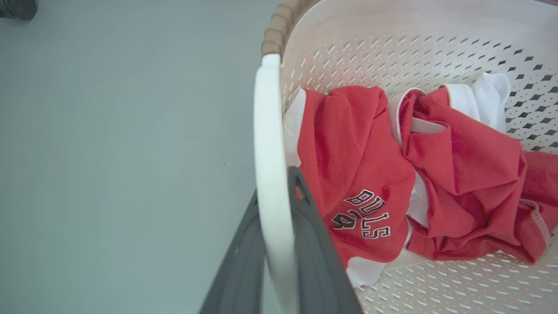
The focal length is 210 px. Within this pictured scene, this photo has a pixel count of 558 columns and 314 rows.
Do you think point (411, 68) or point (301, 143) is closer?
point (301, 143)

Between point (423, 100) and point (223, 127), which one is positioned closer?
point (423, 100)

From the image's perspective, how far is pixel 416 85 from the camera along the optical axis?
20.7cm

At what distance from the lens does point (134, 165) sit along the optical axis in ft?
0.732

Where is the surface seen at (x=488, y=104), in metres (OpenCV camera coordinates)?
(0.206, -0.062, 0.197)

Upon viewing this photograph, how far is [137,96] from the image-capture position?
23.3cm

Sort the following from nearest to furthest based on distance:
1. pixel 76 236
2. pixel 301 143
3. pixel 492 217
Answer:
pixel 301 143 < pixel 492 217 < pixel 76 236

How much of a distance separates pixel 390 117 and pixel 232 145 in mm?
163

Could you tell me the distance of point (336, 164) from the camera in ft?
0.504

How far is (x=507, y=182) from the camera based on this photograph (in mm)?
155

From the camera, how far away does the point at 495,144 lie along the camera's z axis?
0.522ft

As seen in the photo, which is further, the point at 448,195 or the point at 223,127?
the point at 223,127

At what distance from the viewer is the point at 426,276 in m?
0.192

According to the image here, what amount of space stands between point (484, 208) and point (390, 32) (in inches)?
6.77

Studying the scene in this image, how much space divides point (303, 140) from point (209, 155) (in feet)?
0.433

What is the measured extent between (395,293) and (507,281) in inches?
3.92

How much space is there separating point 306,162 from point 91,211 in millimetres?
229

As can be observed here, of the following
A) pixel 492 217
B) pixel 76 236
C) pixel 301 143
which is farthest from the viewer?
pixel 76 236

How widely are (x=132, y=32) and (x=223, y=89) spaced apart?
129 mm

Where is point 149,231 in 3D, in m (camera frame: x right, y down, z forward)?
(-0.134, 0.067, 0.216)

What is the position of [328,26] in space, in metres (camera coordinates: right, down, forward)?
(0.033, -0.091, 0.135)

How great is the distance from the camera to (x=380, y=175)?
16.2 cm

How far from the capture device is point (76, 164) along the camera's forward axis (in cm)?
21.5
